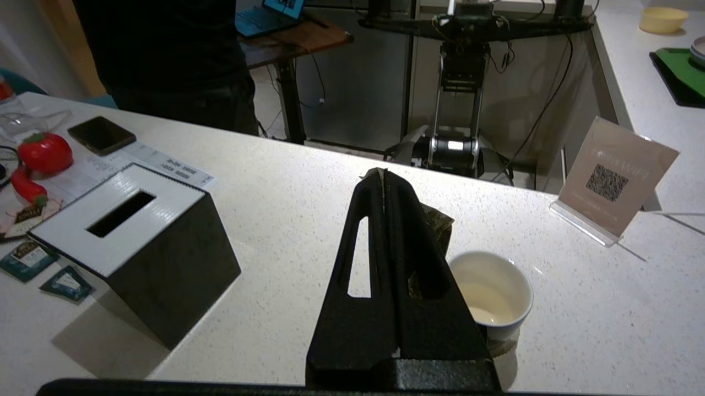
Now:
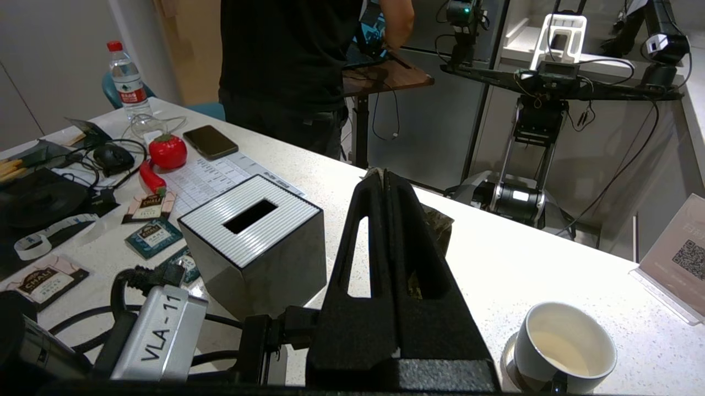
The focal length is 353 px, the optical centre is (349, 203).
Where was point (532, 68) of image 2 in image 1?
[449, 12]
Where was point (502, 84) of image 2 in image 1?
[423, 34]
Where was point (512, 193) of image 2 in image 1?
[447, 144]
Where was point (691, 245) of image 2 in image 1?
[600, 168]
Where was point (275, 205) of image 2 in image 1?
[153, 197]
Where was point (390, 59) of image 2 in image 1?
[306, 20]
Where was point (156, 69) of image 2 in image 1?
[47, 61]
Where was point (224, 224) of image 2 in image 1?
[88, 229]
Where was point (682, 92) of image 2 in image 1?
[591, 22]
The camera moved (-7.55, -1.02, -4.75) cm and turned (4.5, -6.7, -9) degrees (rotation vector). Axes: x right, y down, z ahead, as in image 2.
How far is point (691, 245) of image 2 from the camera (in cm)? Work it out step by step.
Match in image 1: (600, 168)
Lens distortion: too large to triangulate
Depth by eye ≈ 47.8 cm
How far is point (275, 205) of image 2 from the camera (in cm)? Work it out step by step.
Match in image 1: (153, 197)
Lens distortion: small
Corrected for the turn = (153, 197) rotated by (-4.5, 6.7, 9) degrees = (205, 198)
Parallax in x = 205 - 275 = -70 px
Pixels from centre = 205 - 349 = -144 px
Depth = (focal length × move right - pixels from centre × move ahead) / parallax = (353 × (-7.55) - (-144) × (-4.75)) / (-70) = (-2665.15 - 684) / (-70) = -3349.15 / (-70) = 47.8 cm
